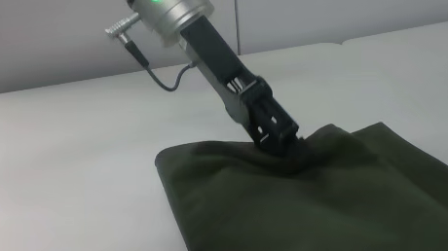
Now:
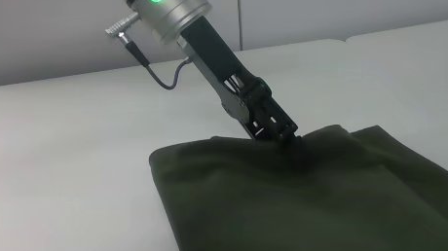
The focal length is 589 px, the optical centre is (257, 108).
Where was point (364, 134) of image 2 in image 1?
[367, 132]
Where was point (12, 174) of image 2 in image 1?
[18, 178]
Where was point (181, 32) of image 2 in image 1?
[181, 31]
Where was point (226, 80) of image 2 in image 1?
[229, 82]
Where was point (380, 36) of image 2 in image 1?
[376, 39]
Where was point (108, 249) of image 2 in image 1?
[117, 247]
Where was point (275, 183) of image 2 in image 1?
[279, 180]
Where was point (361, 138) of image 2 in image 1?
[363, 136]
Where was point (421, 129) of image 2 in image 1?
[420, 127]
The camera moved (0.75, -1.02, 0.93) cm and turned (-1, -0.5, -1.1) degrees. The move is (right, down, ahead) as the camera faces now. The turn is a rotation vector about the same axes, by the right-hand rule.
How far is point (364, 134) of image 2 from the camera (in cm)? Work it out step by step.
In image 1: (367, 132)
Lens distortion: small
Without the rotation = (367, 132) rotated by (1, 0.5, 1.1) degrees = (372, 124)
Parallax in y = 124 − 134 = -10 px
Pixels from centre = 124 − 108 = 16 px
Depth = (focal length × move down − pixels from centre × move ahead) ÷ parallax = (589 × (-1.02) − 16 × 0.93) ÷ (-10) = (-600.78 − 14.88) ÷ (-10) = -615.66 ÷ (-10) = 61.6 cm
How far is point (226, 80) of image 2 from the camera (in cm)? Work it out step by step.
In image 1: (229, 82)
Lens distortion: small
Without the rotation = (229, 82) rotated by (1, 0.5, 1.1) degrees = (235, 71)
Parallax in x = 235 − 226 = 9 px, too small to triangulate
Depth ≈ 54.2 cm
